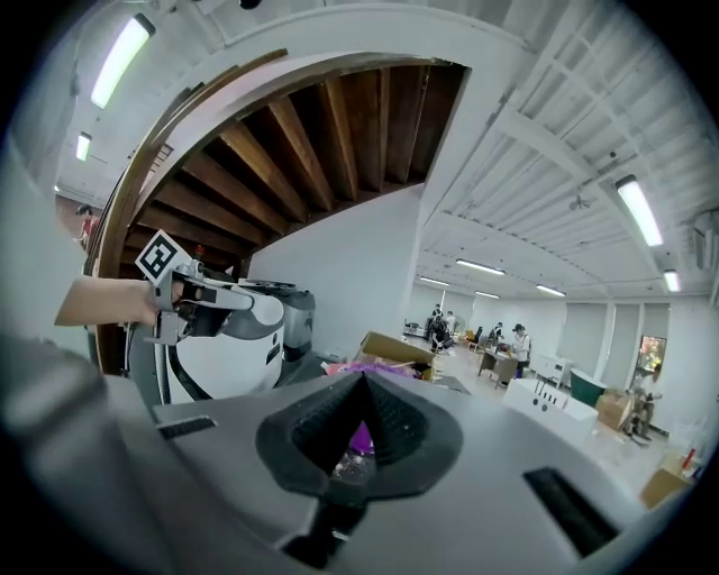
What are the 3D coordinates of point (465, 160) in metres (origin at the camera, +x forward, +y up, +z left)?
(1.020, 1.006, -0.798)

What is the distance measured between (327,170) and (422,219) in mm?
1319

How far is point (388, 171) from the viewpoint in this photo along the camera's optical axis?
4.748ft

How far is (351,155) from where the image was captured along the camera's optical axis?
1091mm

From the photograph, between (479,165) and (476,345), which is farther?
(476,345)

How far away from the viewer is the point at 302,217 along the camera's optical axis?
1.566 meters

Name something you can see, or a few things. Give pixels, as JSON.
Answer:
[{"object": "bucket", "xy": [363, 437]}]

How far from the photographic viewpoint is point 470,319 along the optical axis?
4.988 m

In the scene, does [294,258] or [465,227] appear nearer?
[294,258]

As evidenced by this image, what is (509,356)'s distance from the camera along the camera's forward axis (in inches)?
120.81

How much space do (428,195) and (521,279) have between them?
442.4 centimetres

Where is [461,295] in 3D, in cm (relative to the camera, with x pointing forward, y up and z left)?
(500.4, -25.0, -312.6)

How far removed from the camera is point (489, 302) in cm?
479.4

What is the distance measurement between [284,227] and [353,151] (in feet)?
3.333

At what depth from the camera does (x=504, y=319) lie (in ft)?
14.109

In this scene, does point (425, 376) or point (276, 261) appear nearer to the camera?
point (425, 376)

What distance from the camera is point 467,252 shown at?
3.372 meters

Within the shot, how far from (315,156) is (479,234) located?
2.492m
